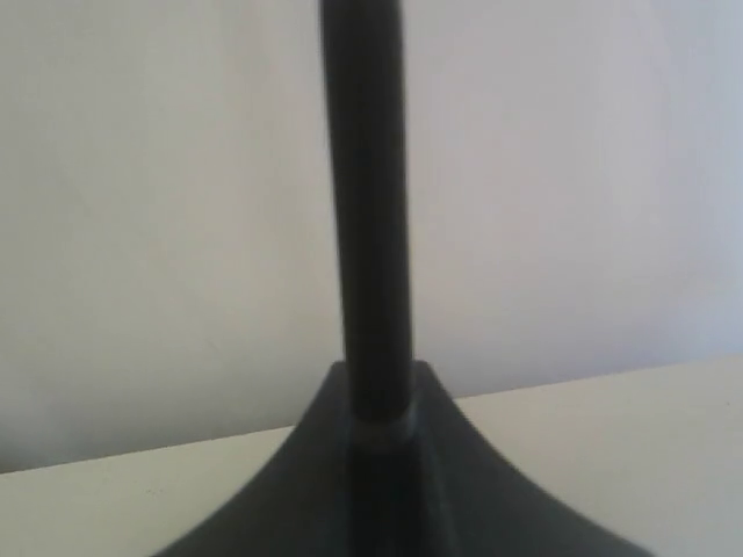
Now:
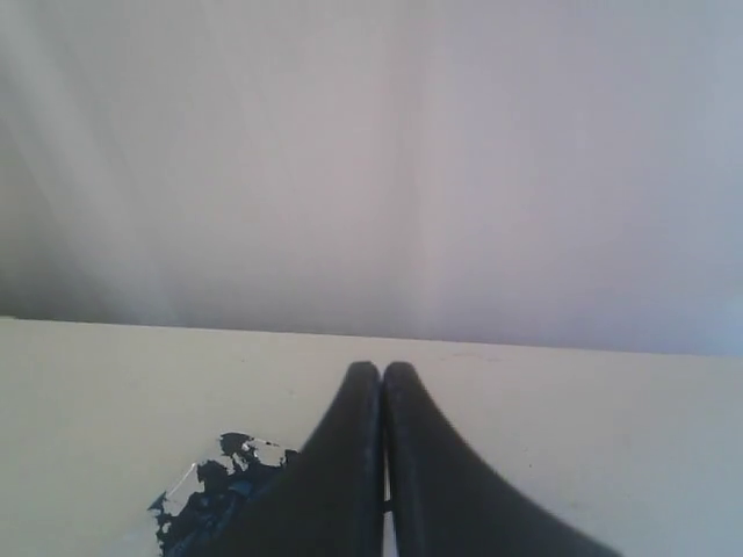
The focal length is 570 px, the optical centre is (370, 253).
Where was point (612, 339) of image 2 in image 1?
[552, 371]
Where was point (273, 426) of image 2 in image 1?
out of view
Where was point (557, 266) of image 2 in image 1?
[476, 306]
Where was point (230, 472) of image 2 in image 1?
out of view
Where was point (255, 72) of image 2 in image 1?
[88, 160]
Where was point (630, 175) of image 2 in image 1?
[526, 195]
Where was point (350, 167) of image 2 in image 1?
[223, 245]
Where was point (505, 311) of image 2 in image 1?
[434, 366]
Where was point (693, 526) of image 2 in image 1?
out of view
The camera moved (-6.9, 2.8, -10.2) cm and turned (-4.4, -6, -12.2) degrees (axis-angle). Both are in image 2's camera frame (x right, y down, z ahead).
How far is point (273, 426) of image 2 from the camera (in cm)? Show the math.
Same point in image 1: out of view, so can't triangulate
Depth ≈ 79.5 cm
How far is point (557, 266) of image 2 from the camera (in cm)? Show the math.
Same point in image 1: (476, 306)
Lens distortion: small
Without the rotation = (476, 306) rotated by (4.4, 6, 12.2) degrees = (529, 291)
Shift in x = 529 − 557 = -28 px
Pixels from centre = 529 − 370 = 159 px
Depth = (focal length × move right − pixels from centre × move ahead) / shift = (570 × (-6.9) − 159 × (-10.2)) / (-28) = (-3933 − (-1621.8)) / (-28) = -2311.2 / (-28) = 82.5 cm
